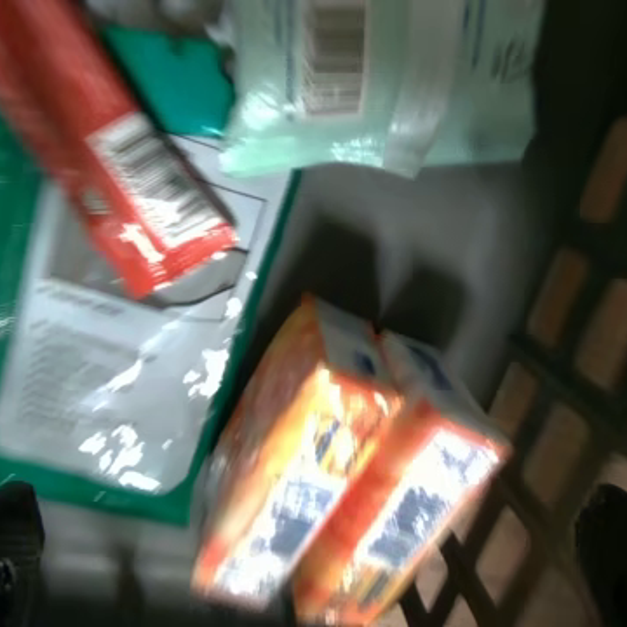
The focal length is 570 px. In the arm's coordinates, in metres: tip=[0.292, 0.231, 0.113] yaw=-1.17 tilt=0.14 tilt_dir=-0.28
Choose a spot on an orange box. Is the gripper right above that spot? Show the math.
Orange box: pixel (319, 403)
Where the gripper would land: (284, 380)
Gap right in the image ≈ 0.008 m
Gap up in the image ≈ -0.001 m
Image right, in the arm's axes = (cos(yaw), sin(yaw)) = (cos(-1.17), sin(-1.17)) = (0.390, -0.921)
Image up, in the arm's axes = (-sin(yaw), cos(yaw)) = (0.921, 0.390)
Move = gap right × image right + gap up × image up = 0.008 × (0.390, -0.921) + (-0.001) × (0.921, 0.390) = (0.002, -0.008) m
Goal = tip + move = (0.292, 0.231) + (0.002, -0.008) = (0.294, 0.223) m
Distance to move = √(0.002² + (-0.008)²) = 0.008 m
Lined up (within 0.02 m)? 0.008 < 0.02, so yes
